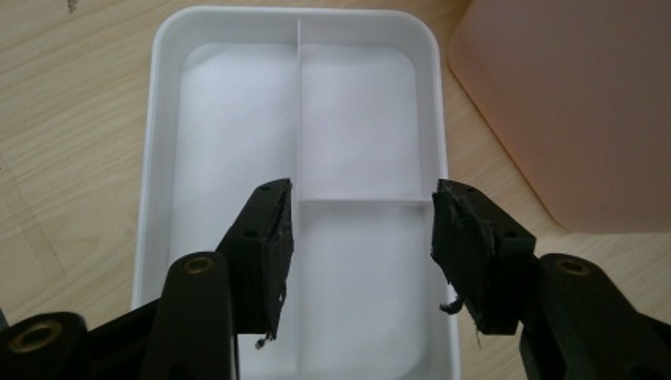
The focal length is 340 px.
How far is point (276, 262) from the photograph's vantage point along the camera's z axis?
82mm

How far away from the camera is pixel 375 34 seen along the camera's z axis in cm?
21.8

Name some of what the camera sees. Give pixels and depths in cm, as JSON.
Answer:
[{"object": "tray", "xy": [160, 119], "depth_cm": 19.0}]

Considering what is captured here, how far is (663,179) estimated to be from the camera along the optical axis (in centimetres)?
12.8

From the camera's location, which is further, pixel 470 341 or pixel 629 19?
pixel 470 341

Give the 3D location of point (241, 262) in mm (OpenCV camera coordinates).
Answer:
(-21, 16, 75)

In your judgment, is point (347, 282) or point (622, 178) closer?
point (622, 178)

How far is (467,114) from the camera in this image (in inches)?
8.45

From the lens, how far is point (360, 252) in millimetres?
198

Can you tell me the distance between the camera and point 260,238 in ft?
0.24

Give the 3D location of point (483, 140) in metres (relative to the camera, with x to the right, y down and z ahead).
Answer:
(0.092, -0.031, 0.212)

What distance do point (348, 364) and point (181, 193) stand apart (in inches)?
5.32

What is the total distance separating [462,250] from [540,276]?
2.1 cm

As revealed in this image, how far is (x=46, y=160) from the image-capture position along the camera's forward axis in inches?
7.82

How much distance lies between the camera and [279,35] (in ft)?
0.71

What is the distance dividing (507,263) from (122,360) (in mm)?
78

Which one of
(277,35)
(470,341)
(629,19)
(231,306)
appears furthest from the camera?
(277,35)

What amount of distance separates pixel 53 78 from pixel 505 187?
283 mm
